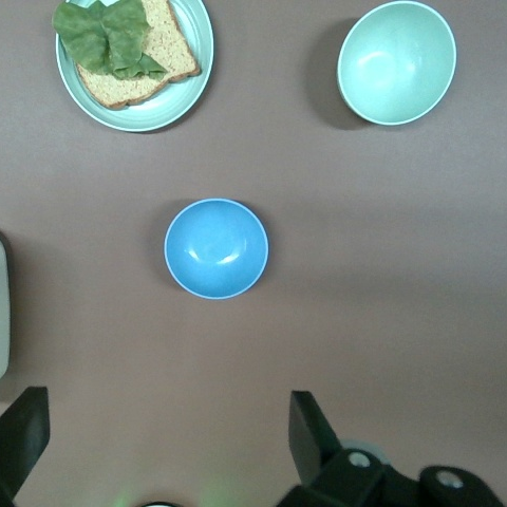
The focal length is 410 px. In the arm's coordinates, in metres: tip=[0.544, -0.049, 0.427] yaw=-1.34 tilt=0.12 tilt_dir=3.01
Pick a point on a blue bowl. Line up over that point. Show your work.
Blue bowl: at (217, 249)
Spot straight below the gripper: (200, 243)
Gap right in the image: about 0.023 m
Gap up in the image: about -0.011 m
Image right, in the arm's axes = (cos(yaw), sin(yaw)) = (cos(-1.34), sin(-1.34)) = (0.229, -0.973)
Image up, in the arm's axes = (-sin(yaw), cos(yaw)) = (0.973, 0.229)
Move = gap right * image right + gap up * image up = 0.023 * (0.229, -0.973) + (-0.011) * (0.973, 0.229) = (-0.005, -0.025) m
Target = tip + move = (0.544, -0.049) + (-0.005, -0.025) = (0.539, -0.074) m
Distance to move = sqrt((-0.005)^2 + (-0.025)^2) = 0.025 m
Lined up before moving (within 0.02 m)? 0.025 >= 0.02, so no
